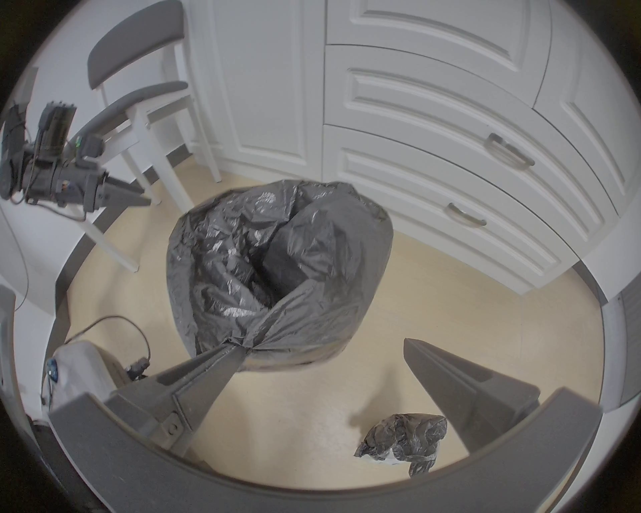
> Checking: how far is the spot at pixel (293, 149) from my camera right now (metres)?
I'd estimate 0.452 metres.
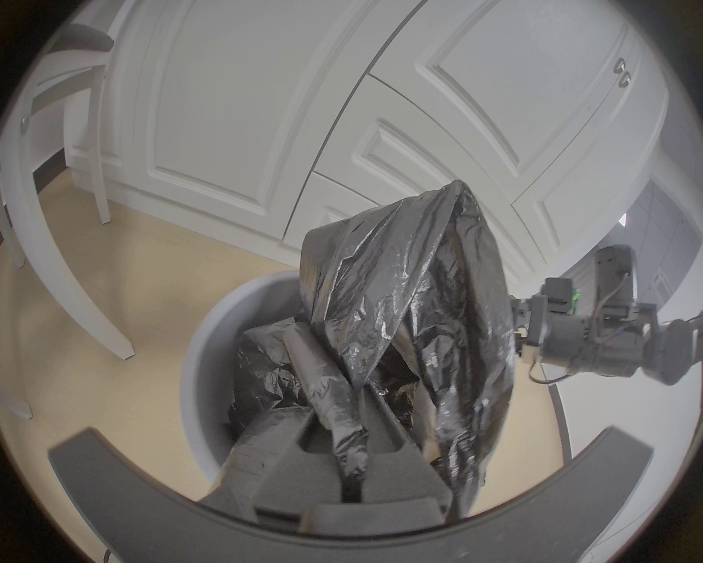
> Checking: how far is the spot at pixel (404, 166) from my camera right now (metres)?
I'd estimate 0.295 metres.
